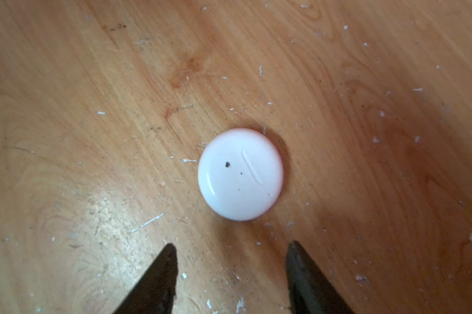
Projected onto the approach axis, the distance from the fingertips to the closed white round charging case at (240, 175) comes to 1.3 inches.
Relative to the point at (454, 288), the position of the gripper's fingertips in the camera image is higher.
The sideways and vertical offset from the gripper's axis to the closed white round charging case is 0.2 inches to the right and 0.6 inches up.
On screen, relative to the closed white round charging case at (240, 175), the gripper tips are lower.
